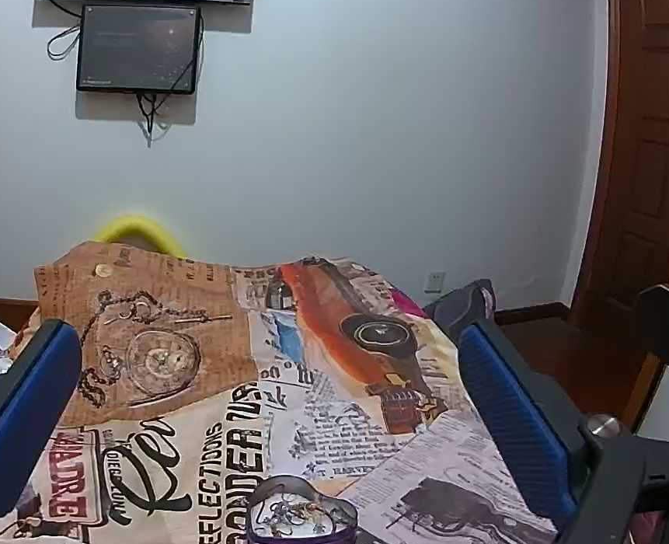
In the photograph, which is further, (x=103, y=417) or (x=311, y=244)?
(x=311, y=244)

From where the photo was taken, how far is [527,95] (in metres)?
1.92

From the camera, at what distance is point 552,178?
211.8 cm

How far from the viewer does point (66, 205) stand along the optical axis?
4.784ft

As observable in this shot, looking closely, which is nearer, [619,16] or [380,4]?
[380,4]

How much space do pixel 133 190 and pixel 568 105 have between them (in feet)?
6.47

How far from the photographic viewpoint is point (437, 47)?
5.584ft

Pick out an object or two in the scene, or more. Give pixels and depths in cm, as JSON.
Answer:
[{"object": "newspaper-print bedspread", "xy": [190, 437], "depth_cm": 54.4}]

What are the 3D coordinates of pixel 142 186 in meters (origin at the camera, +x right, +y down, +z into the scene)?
(-0.658, -0.285, 1.529)

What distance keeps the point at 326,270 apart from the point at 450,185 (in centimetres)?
103.9

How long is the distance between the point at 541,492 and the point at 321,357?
802 millimetres

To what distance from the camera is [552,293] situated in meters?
2.39

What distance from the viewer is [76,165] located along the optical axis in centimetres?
142.4

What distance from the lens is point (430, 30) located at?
65.77 inches

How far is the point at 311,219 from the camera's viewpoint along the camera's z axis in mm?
1780

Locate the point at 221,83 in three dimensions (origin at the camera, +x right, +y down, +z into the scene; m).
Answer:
(-0.379, -0.634, 1.493)

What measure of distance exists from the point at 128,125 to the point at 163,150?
0.491ft

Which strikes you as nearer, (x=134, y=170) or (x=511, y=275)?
(x=134, y=170)
